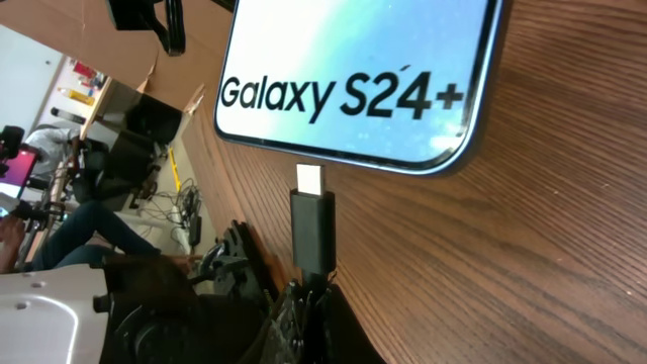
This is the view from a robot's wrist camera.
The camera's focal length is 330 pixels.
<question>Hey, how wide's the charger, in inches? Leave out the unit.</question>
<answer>0.5</answer>
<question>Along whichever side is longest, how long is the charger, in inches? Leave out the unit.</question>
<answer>1.1</answer>
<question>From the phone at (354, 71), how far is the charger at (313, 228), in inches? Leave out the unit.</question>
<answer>1.7</answer>
